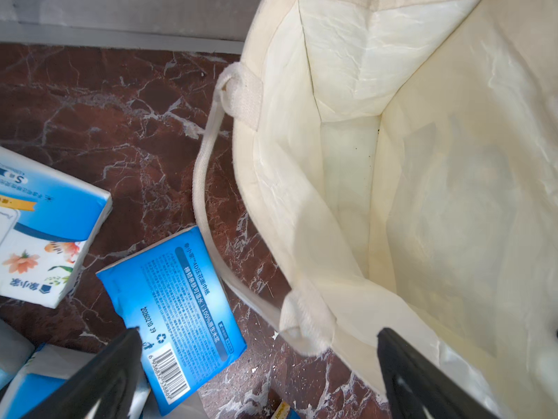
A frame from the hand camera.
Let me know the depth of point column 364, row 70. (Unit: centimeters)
Point column 364, row 70 sits about 24.8 cm away.
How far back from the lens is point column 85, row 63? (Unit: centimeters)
24.3 cm.
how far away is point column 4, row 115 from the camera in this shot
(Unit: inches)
7.9 in from the camera.
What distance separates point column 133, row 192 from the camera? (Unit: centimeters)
I'd estimate 25.6 cm.
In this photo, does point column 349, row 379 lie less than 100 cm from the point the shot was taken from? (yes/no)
Yes.
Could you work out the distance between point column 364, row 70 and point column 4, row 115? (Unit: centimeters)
My estimate is 35.4 cm.
